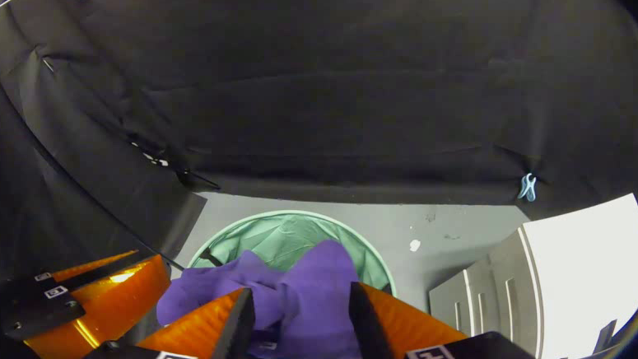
Q: Tell me how far into the scene pixel (236,198) sits, measured from the camera. (Unit: cm) Don't use digits.
A: One hundred eighteen centimetres.
Q: Tell me how far into the scene pixel (306,96) sits, measured from the camera. (Unit: cm) Don't use digits.
A: Seventy centimetres.
Q: Tell me how far into the scene pixel (463,48) sits, measured from the camera. (Unit: cm) Don't use digits.
A: Fifty-two centimetres.
Q: Tell me how far into the scene pixel (464,65) sits, measured from the camera. (Unit: cm) Don't use digits.
A: Fifty-six centimetres.
Q: Tell me how far into the scene pixel (469,61) sits, measured from the camera. (Unit: cm) Don't use digits.
A: Fifty-five centimetres.
Q: Tell me how far into the scene pixel (398,246) sits, measured from the camera. (Unit: cm) Don't use digits.
A: Ninety-six centimetres.
